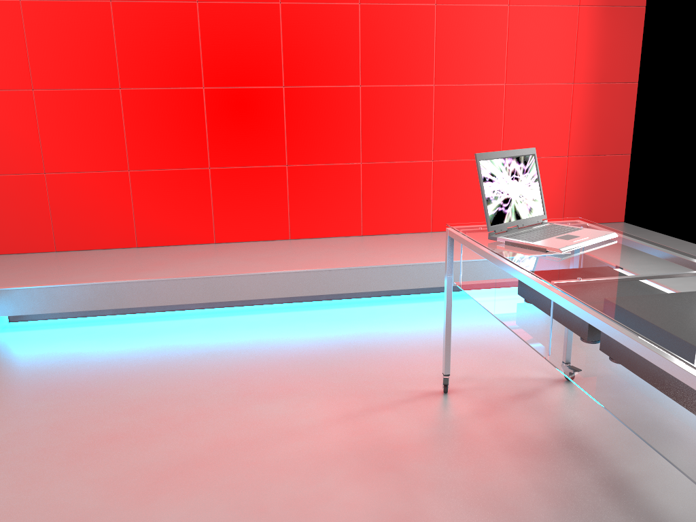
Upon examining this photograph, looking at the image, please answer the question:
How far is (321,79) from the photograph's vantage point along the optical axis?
3880 mm

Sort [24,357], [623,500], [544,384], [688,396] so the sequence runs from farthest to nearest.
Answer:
[24,357] → [544,384] → [623,500] → [688,396]

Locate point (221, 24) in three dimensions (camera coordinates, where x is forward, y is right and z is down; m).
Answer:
(3.70, -0.78, -1.45)

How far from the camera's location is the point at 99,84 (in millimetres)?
3664

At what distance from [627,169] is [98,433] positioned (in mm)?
3909

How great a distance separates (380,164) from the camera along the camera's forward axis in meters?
4.08

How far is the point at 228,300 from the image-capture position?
331cm

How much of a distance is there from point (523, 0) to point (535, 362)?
8.32ft

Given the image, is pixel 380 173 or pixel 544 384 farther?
pixel 380 173

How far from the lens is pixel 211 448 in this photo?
2070 mm

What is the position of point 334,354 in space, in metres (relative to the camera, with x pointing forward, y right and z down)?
(2.83, -0.06, 0.44)

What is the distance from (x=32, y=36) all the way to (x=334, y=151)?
1.91m

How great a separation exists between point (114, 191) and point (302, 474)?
2.59 metres

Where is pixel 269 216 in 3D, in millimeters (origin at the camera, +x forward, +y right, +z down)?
(4037, -526, -298)

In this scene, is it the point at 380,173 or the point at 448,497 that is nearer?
the point at 448,497

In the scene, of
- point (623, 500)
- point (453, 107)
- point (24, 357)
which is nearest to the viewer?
point (623, 500)

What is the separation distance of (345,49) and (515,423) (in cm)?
263

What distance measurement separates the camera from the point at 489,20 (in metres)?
3.97

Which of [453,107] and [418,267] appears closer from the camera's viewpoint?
[418,267]

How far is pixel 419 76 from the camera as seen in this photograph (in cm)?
398

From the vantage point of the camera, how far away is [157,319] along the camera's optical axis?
3334 mm

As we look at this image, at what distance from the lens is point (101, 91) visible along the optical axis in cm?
367

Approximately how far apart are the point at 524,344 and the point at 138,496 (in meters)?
1.87
